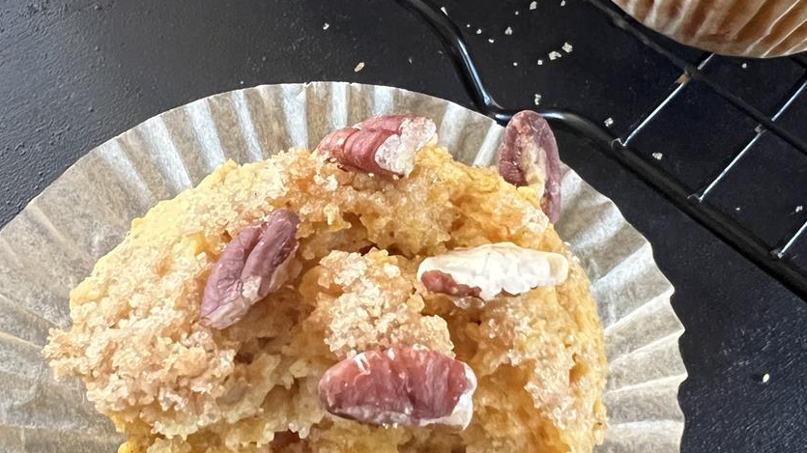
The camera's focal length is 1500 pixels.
Q1. For this image, determine the depth of the pecan half at <400, 388>.
A1. 0.184m

Q2. For this image, determine the depth of the muffin at <352, 348>.
A2. 0.188m

Q3. For this image, determine the depth of point <7, 440>.
A3. 0.209m

Q4. For this image, determine the depth of point <229, 264>.
A4. 0.192m

